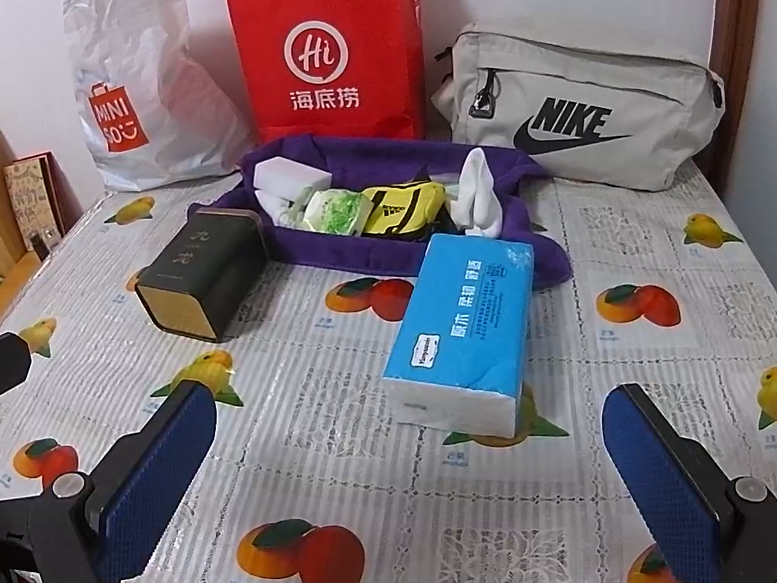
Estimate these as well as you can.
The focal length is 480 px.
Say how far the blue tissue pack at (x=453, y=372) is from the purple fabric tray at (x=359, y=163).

roughly 0.391 metres

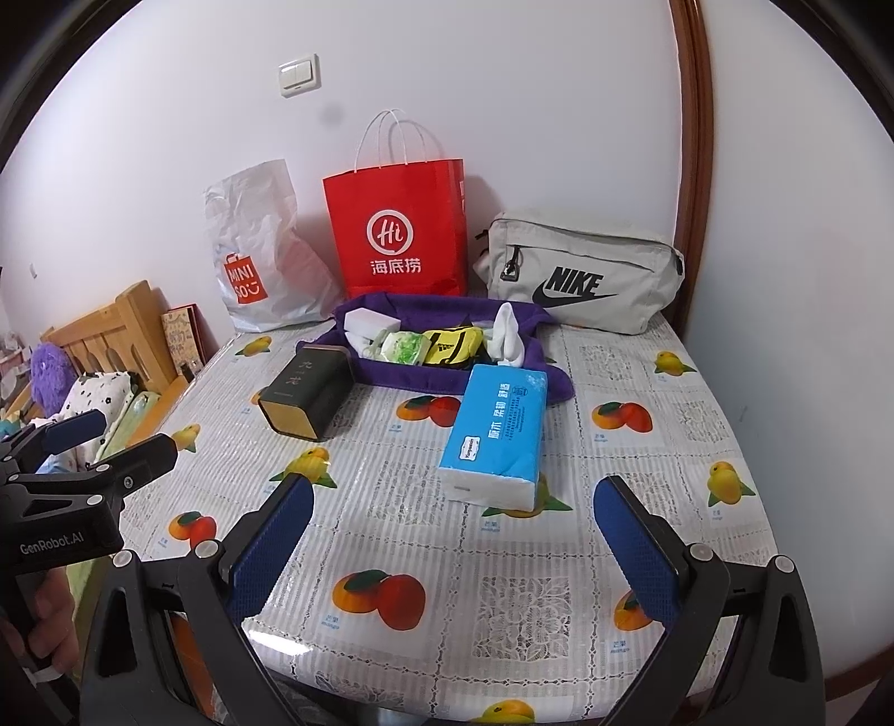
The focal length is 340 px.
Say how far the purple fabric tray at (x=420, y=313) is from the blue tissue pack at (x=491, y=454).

roughly 0.382 metres

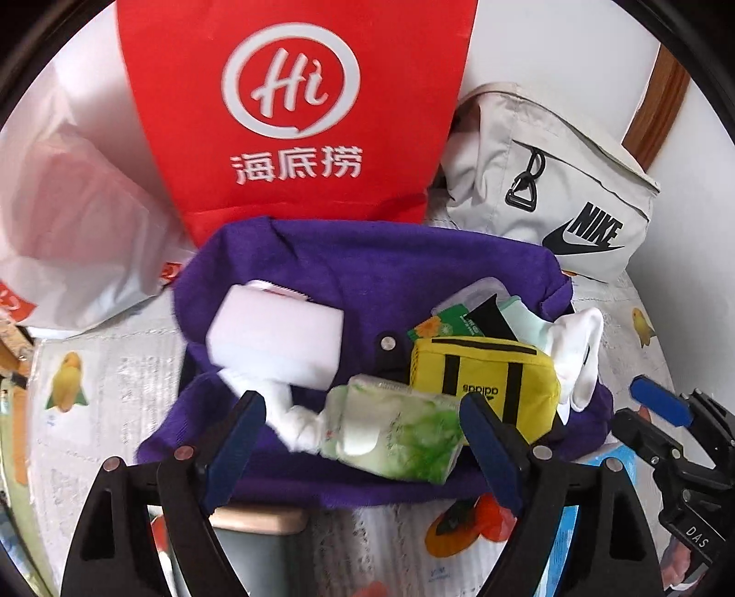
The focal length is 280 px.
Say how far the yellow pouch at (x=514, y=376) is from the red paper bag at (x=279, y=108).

roughly 0.238 metres

